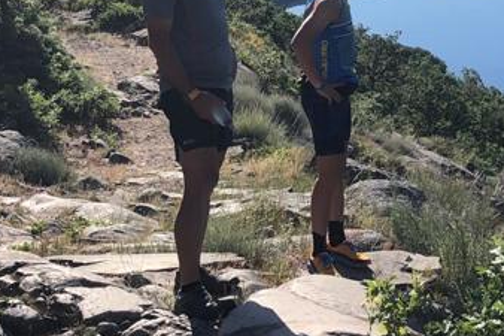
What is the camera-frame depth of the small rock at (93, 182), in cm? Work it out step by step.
Edge pixels: (75, 184), (106, 184)
True size across the line of sight ≈ 25.5 cm
Size in pixels = 106 - 75 = 31 px
Focal length ≈ 880 px
Depth = focal length · true size / size in pixels = 880 · 25.5 / 31 = 723.9 cm
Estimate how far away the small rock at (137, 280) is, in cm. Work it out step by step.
Edge pixels: (125, 283), (147, 277)
True size across the line of sight ≈ 10.7 cm
Size in pixels = √((147 - 125)² + (283 - 277)²) = 23 px
Depth = focal length · true size / size in pixels = 880 · 10.7 / 23 = 409.4 cm
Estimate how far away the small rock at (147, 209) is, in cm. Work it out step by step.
Edge pixels: (130, 206), (159, 213)
True size across the line of sight ≈ 21.8 cm
Size in pixels = √((159 - 130)² + (213 - 206)²) = 30 px
Depth = focal length · true size / size in pixels = 880 · 21.8 / 30 = 639.5 cm
